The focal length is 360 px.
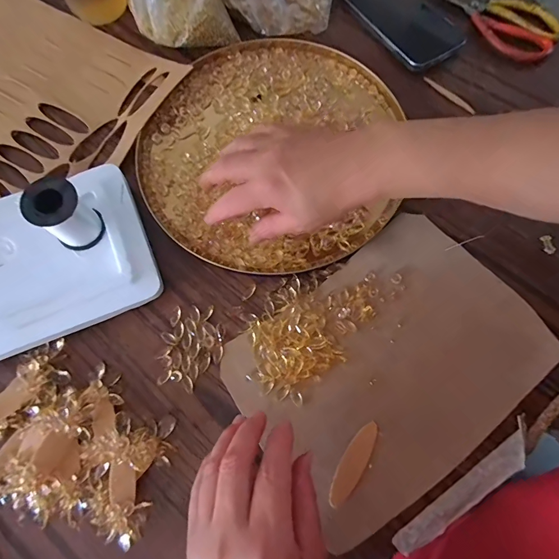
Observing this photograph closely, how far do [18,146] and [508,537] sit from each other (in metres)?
0.569

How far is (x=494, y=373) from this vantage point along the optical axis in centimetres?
31.3

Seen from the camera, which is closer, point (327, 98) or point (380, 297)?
point (380, 297)

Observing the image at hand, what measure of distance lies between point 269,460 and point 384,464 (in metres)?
0.121

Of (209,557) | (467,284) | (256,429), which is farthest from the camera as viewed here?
(467,284)

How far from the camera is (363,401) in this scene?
30.8 cm

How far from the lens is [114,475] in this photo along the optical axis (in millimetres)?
280

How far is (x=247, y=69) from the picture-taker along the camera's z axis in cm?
40.7

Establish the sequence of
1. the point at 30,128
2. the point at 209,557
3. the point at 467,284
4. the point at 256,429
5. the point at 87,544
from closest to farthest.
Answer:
the point at 209,557
the point at 256,429
the point at 87,544
the point at 467,284
the point at 30,128

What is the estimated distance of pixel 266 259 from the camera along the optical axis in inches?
13.44

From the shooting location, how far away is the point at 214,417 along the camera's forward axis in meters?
0.312

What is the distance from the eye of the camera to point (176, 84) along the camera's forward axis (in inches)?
15.66

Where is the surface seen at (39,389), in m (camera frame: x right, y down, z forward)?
(-0.203, 0.093, 0.301)

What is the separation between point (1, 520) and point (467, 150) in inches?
18.33

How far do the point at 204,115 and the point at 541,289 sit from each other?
0.388 meters

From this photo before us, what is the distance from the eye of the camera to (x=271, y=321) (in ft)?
1.074

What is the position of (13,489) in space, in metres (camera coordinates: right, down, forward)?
(-0.209, 0.165, 0.280)

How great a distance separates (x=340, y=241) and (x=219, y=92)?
0.220 meters

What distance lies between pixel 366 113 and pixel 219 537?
40.3cm

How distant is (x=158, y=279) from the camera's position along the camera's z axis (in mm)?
327

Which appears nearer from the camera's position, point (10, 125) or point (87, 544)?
point (87, 544)

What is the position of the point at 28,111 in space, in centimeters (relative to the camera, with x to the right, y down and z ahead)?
(-28.1, -18.8, 39.9)
